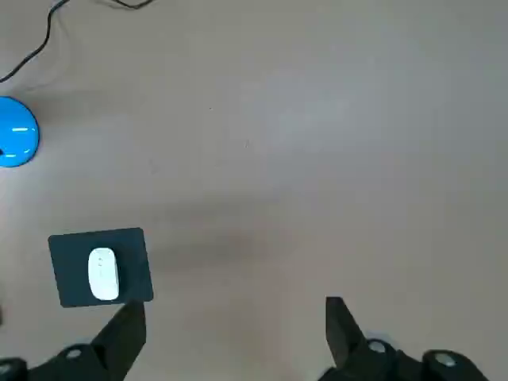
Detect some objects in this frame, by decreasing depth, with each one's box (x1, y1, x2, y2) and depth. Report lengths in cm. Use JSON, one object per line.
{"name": "black mouse pad", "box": [48, 228, 153, 307], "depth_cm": 66.8}
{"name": "white computer mouse", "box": [88, 248, 119, 301], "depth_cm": 64.1}
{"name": "blue round object", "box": [0, 97, 39, 167], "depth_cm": 62.7}

